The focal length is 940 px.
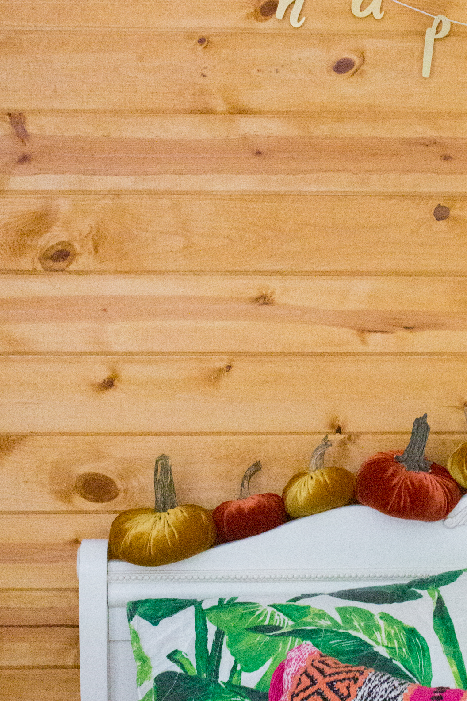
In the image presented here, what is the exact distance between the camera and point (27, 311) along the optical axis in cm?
158

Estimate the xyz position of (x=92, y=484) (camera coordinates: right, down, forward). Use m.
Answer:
(-0.24, 0.22, 1.58)

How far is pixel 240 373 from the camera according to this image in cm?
157

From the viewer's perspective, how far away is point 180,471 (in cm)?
158

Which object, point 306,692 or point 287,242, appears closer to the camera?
point 306,692

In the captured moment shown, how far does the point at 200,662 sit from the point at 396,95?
3.12ft

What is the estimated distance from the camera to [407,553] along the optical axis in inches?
59.3

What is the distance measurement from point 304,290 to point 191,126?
32cm

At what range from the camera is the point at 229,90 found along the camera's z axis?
155 centimetres

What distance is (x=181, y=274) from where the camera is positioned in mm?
1567

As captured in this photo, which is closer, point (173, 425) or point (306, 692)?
point (306, 692)

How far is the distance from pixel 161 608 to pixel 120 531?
0.46 feet

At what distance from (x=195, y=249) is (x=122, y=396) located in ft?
0.90

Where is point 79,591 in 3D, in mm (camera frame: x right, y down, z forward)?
(-248, 390, 1526)

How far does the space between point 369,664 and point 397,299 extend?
60cm

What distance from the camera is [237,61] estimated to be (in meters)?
1.55

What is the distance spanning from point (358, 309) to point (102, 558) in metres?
0.58

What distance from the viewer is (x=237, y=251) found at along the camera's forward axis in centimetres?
156

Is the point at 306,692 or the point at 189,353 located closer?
the point at 306,692

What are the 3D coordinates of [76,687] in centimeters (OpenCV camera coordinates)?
(-27, 57, 160)

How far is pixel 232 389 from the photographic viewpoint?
1574 millimetres
